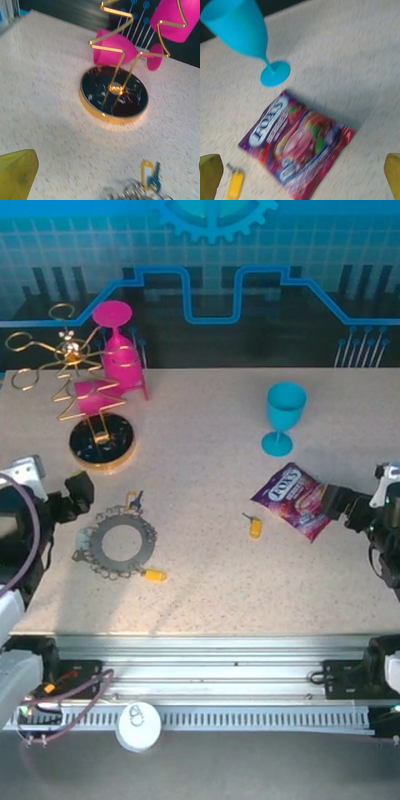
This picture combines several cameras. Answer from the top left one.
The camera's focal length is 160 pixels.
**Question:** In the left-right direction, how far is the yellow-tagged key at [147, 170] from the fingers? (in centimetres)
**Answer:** About 5.1 cm to the right, I think.

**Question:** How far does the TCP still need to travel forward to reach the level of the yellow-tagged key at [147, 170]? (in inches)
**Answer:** 5.1 in.

